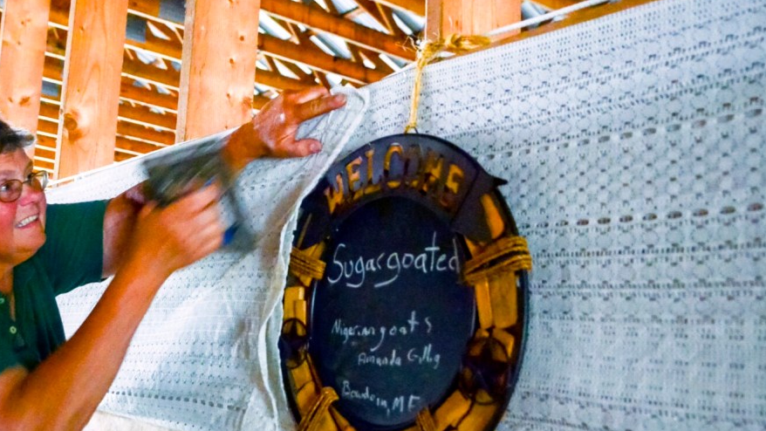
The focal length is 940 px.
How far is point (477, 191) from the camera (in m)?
0.996
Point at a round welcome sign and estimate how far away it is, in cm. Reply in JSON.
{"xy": [403, 314], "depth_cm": 107.1}
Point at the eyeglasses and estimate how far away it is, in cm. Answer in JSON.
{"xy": [16, 188], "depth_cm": 135.0}
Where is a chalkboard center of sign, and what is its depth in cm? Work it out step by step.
Pixel: (390, 312)
Edge pixels: (379, 430), (400, 198)
Span in pixels = sqrt((400 - 379)**2 + (430 - 198)**2) = 233 px
True span ~ 27.0 cm
Depth = focal length * true span / span in pixels = 940 * 27.0 / 233 = 108.9 cm
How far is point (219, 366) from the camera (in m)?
1.318
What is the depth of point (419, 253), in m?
1.065
